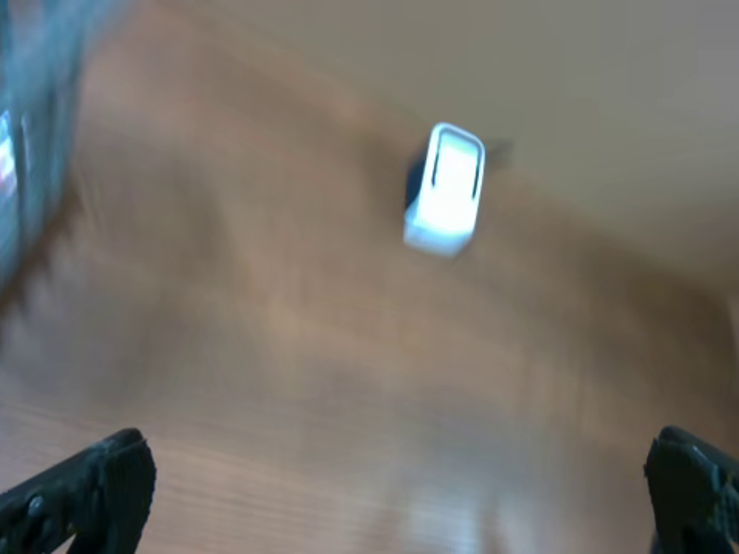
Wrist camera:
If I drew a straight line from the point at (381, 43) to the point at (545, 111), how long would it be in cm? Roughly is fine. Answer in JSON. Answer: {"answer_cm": 24}
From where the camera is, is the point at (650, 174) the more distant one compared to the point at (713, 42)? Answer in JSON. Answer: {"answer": true}
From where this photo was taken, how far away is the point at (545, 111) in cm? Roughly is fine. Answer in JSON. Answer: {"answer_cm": 67}
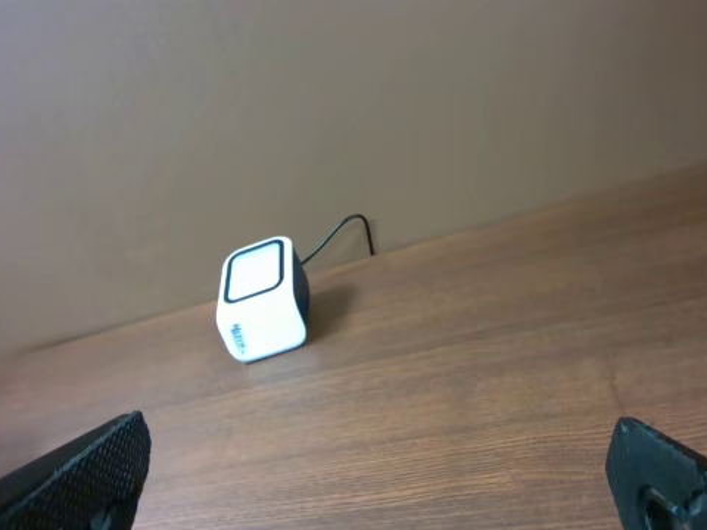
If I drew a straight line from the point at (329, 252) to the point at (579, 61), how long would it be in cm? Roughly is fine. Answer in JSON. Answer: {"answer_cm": 38}
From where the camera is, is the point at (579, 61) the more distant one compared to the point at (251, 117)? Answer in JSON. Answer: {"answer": false}
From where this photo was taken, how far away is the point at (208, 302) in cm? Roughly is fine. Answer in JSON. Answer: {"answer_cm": 72}
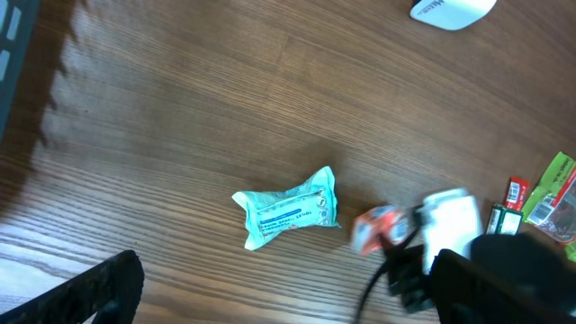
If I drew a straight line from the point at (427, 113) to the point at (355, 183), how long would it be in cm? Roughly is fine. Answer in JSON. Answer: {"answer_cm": 15}
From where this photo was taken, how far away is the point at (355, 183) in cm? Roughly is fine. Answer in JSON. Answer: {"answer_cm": 40}
